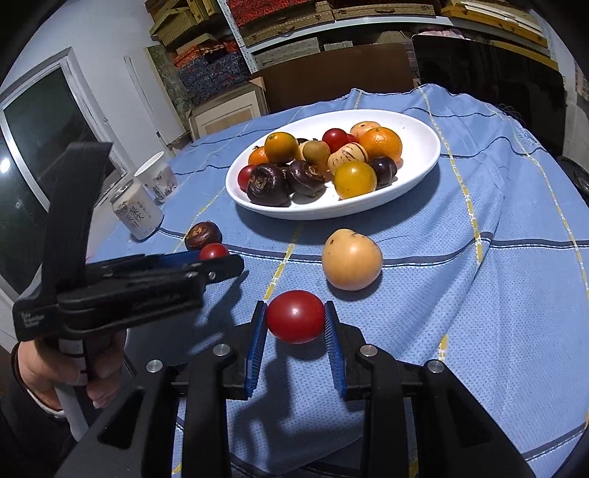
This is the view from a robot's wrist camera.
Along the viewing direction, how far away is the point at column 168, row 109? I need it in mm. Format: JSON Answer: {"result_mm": 1207}
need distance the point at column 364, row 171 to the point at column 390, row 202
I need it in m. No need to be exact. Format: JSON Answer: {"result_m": 0.05}
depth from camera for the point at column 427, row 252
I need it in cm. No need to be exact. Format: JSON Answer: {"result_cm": 15}
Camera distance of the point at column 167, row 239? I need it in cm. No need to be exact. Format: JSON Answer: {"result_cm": 29}
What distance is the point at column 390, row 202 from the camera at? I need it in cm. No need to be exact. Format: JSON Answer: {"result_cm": 20}
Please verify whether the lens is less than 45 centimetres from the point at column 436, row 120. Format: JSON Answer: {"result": true}
